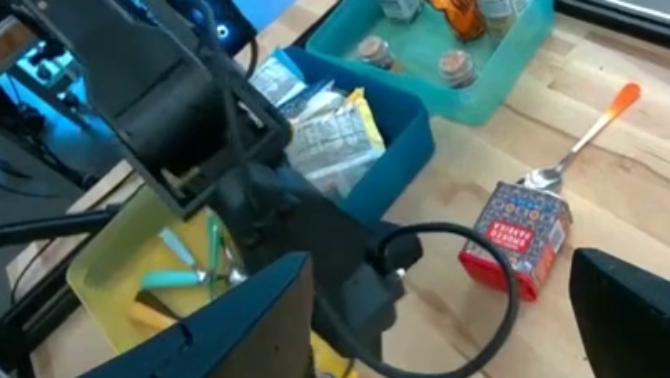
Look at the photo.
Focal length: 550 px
**Question:** Should the camera pan right to bring the small red carton at (525, 221) to the centre of the shot?
(A) no (B) yes
**Answer:** B

**Question:** Where would you grab the small red carton at (525, 221), its left or right side, to pull it in toward the middle of the image?
(A) right (B) left
**Answer:** B

**Question:** In the picture, is moving to the orange-handled spoon at (543, 179) from the centre a move towards or away from the left edge?
(A) towards (B) away from
**Answer:** B

**Question:** If the orange-handled spoon at (543, 179) were pushed a little toward the left edge of the frame, would it get farther from the centre?
(A) no (B) yes
**Answer:** A

